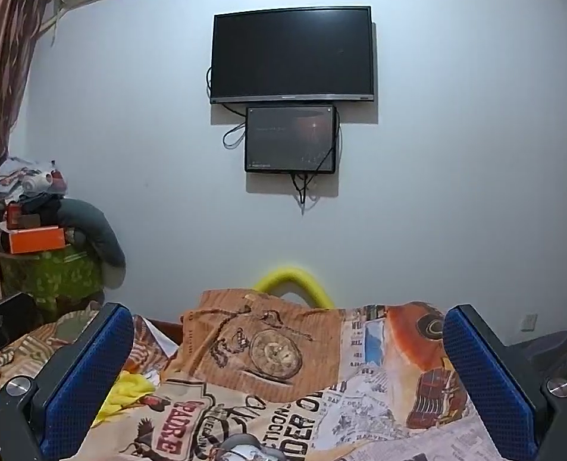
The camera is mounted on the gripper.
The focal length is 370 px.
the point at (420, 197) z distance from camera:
152.9 cm.
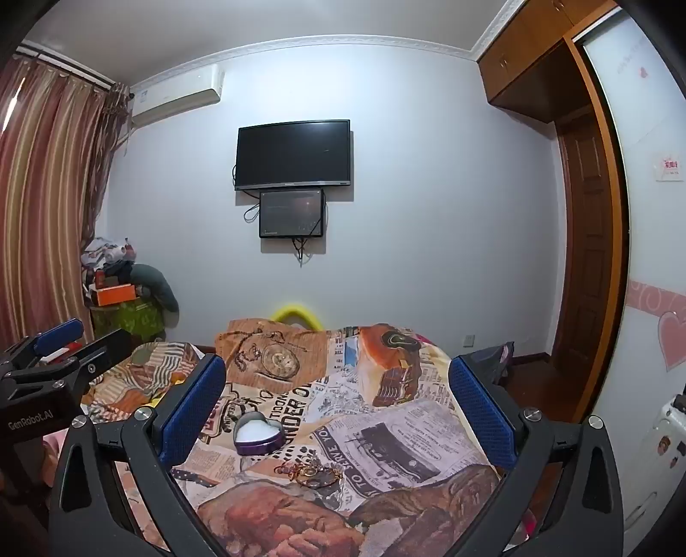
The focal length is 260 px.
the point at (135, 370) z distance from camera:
91.6 cm.
